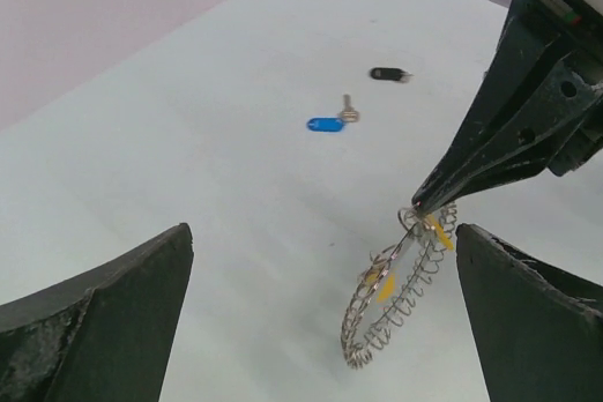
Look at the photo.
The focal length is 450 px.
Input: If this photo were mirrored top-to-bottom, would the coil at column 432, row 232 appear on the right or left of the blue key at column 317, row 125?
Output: right
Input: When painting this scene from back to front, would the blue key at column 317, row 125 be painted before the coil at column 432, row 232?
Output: yes
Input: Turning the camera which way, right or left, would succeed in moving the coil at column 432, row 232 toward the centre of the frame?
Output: right
